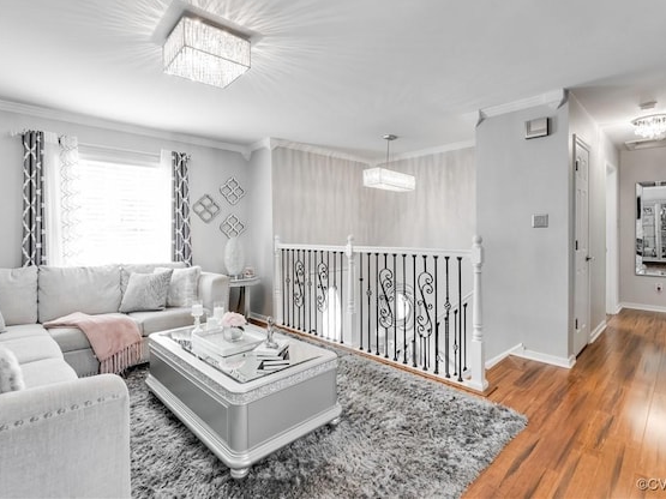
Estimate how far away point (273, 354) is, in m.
2.139
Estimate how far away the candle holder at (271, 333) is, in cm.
229.2
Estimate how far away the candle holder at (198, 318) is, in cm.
268.0
